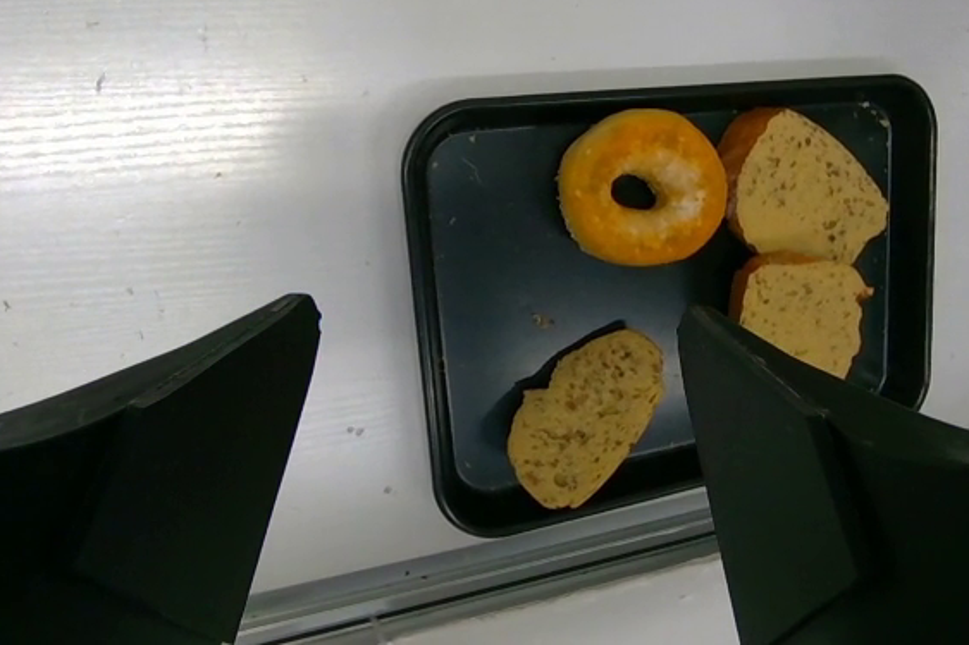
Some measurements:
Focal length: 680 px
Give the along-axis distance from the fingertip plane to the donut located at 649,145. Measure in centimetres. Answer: 17.9 cm
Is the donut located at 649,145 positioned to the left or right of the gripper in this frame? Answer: right
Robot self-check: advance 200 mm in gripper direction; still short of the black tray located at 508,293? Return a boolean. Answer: false
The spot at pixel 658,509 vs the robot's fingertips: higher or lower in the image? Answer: lower
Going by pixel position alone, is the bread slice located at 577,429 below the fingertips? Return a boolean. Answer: true
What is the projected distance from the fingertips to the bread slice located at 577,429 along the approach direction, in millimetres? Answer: 73 mm
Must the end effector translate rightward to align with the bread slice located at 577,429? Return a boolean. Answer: true
